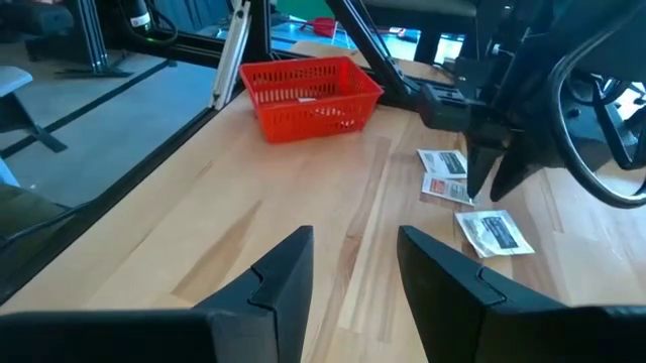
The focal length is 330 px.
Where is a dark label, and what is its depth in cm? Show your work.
Location: (495, 223)
Edges: (490, 217), (508, 247)
Size in the image = sqrt((508 - 490)**2 + (247 - 217)**2) = 35 px
Actual size ~ 3.4 cm
Distance = focal length * actual size / size in the image = 330 * 3.4 / 35 = 32.1 cm
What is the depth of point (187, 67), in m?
2.458
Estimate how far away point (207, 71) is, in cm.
242.2
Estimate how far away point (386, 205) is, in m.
0.332
